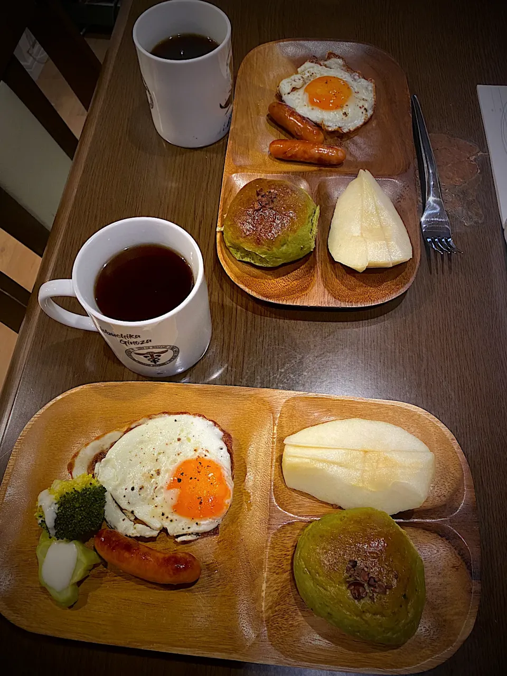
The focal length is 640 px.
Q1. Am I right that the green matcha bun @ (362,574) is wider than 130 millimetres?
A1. No

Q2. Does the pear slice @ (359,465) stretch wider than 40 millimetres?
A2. Yes

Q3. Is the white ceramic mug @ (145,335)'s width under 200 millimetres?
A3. Yes

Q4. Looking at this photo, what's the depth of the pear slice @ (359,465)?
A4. 442 millimetres

